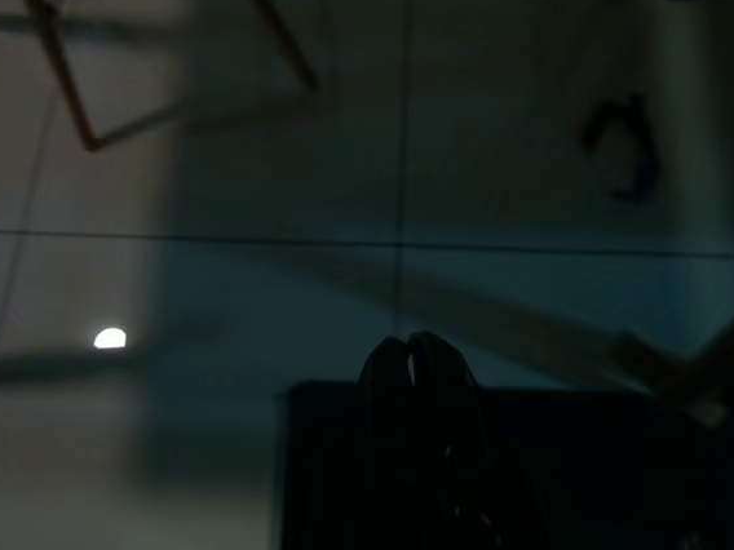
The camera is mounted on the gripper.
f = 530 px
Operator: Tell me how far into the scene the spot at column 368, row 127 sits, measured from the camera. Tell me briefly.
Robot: Approximately 0.82 meters.
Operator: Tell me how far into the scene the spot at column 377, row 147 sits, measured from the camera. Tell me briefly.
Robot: Approximately 0.81 meters.
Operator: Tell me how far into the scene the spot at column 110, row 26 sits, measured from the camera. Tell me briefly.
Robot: Approximately 0.88 meters.
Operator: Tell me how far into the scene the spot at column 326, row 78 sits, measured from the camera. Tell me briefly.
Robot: Approximately 0.85 meters.
